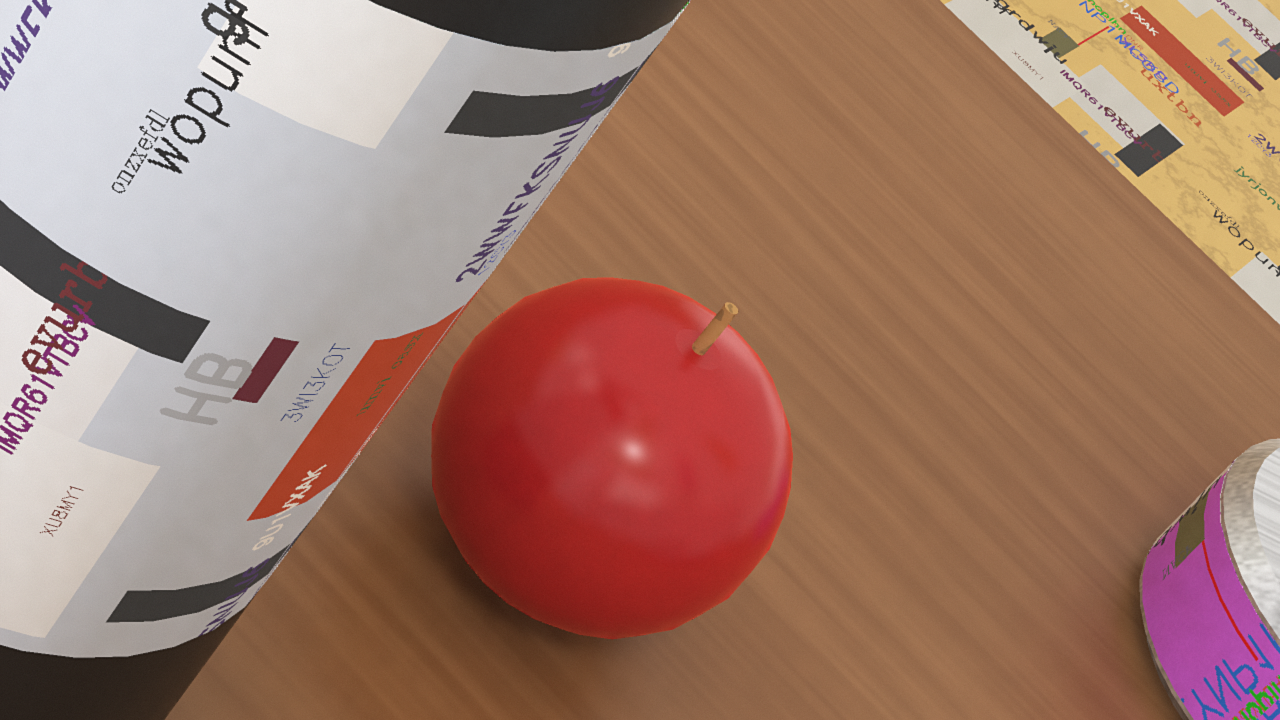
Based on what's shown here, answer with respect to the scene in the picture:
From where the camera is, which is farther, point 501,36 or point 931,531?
point 931,531

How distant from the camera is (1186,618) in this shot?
0.608m

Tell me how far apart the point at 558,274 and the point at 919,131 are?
0.138 metres

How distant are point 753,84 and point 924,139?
0.046m

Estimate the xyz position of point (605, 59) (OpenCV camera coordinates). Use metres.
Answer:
(-0.004, -0.035, 0.365)

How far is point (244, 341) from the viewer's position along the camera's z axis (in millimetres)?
378

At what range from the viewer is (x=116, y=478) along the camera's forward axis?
1.287 ft

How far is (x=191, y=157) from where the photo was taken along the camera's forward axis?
0.359m

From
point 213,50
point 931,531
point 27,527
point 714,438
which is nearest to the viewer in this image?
point 213,50

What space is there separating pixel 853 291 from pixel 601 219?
0.061 m

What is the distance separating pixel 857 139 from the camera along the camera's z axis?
2.275 feet

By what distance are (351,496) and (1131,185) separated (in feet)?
0.914

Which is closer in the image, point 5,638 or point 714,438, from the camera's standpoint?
point 5,638

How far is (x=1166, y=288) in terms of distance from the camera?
72.2cm

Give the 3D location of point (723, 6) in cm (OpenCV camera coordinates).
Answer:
(1.8, -7.8, 70.1)

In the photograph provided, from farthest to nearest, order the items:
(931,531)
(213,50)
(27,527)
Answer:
(931,531) → (27,527) → (213,50)

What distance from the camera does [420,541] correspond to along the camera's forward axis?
1.741 ft

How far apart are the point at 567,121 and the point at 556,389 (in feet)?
0.432

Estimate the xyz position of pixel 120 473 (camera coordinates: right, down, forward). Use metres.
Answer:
(-0.064, 0.014, 0.392)

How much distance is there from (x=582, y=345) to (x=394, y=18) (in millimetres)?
163

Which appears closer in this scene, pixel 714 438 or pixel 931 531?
pixel 714 438

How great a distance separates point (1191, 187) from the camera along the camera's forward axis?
2.452 metres

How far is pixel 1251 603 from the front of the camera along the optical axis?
0.595 m
